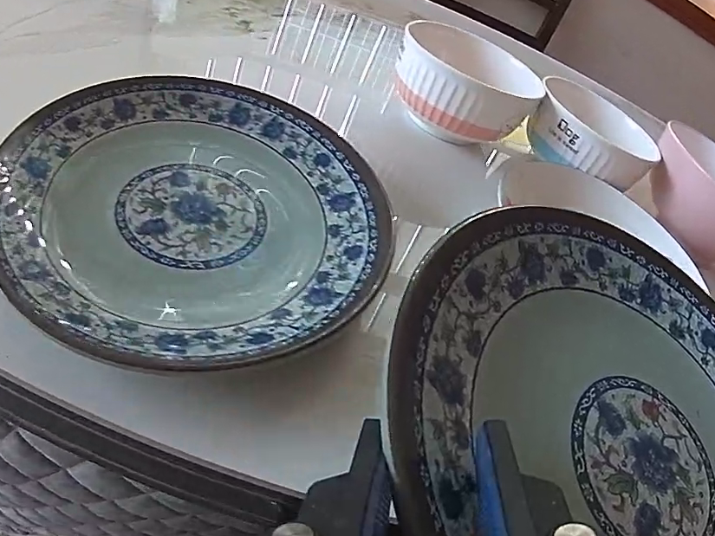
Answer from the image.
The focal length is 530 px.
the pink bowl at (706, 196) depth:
367 millimetres
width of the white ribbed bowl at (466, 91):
96 millimetres
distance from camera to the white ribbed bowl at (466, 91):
333 millimetres
